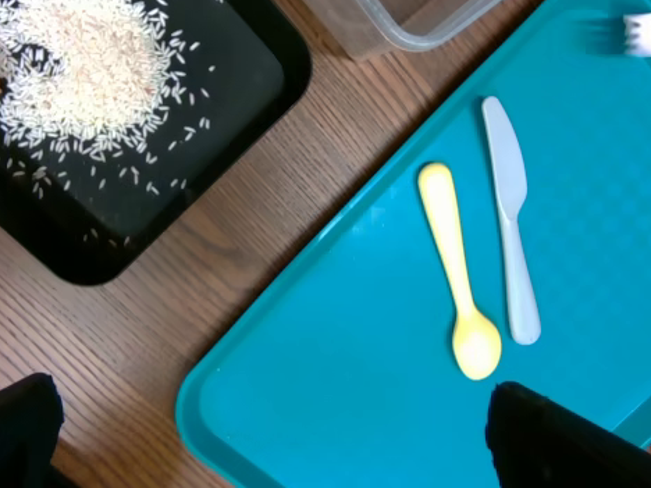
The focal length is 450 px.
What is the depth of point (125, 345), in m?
0.302
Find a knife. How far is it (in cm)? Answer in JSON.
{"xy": [507, 161], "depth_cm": 29.5}
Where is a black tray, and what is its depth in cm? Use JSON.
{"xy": [253, 47], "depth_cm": 27.1}
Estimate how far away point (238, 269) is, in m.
0.299
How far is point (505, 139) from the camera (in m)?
0.292
